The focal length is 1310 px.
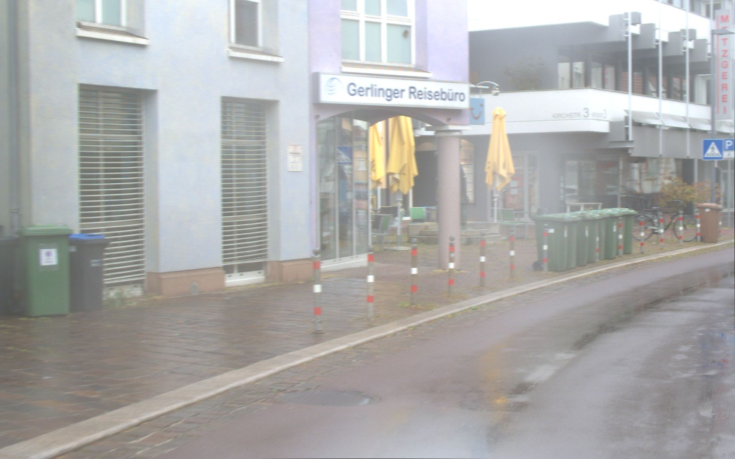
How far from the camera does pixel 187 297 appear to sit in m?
17.8

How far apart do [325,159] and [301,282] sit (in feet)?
7.15

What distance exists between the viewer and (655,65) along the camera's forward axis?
2037 inches

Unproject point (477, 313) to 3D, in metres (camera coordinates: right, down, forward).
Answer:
(1.47, 1.14, 17.14)

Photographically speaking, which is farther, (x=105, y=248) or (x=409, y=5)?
(x=409, y=5)

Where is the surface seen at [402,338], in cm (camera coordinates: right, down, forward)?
(41, 121, 1408)

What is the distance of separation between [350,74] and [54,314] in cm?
812

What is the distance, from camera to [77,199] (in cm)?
1619

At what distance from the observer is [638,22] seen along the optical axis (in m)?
44.2

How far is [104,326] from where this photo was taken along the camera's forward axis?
14.1 m

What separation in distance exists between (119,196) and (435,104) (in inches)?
288

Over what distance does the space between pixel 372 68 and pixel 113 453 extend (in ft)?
48.8

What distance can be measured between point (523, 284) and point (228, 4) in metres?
6.59

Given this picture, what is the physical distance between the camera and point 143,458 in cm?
773

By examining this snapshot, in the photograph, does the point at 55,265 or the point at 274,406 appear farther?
the point at 55,265

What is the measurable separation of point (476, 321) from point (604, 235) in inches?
469

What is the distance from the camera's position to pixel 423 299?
17.4m

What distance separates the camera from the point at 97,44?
16.5 m

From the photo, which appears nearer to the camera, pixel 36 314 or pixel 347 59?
pixel 36 314

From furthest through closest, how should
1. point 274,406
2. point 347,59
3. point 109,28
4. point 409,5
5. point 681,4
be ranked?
point 681,4 → point 409,5 → point 347,59 → point 109,28 → point 274,406

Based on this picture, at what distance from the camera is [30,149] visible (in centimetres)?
1575

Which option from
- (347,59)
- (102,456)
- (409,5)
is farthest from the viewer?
(409,5)

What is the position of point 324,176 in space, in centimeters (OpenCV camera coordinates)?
(-66, -78, 2148)
